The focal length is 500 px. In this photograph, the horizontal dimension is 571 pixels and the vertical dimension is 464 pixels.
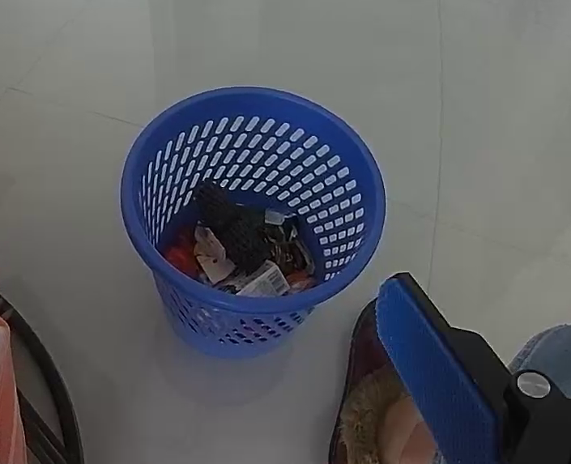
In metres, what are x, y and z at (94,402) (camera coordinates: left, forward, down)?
(0.226, 0.564, 0.221)

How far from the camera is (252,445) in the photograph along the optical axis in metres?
0.58

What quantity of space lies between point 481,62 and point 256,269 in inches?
30.44

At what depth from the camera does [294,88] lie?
89.3 cm

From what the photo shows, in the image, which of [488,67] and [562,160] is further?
[488,67]

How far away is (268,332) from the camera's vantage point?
1.767ft

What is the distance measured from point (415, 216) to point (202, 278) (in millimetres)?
362

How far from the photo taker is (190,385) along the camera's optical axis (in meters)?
0.60

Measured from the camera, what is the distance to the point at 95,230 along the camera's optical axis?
2.232ft

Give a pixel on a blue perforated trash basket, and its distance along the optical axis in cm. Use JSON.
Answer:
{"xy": [334, 190], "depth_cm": 56.5}

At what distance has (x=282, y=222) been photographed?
25.07 inches

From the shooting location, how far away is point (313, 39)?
0.98 metres

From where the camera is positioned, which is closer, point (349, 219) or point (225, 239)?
point (349, 219)

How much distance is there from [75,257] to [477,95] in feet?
2.74

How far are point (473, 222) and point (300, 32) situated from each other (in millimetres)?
525

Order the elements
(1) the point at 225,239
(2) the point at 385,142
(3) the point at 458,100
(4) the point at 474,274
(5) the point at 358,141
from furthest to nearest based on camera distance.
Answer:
(3) the point at 458,100 > (2) the point at 385,142 > (4) the point at 474,274 > (1) the point at 225,239 > (5) the point at 358,141

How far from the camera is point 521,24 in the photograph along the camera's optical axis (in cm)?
116.7

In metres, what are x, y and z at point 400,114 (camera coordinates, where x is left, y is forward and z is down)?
(-0.222, 0.901, -0.211)
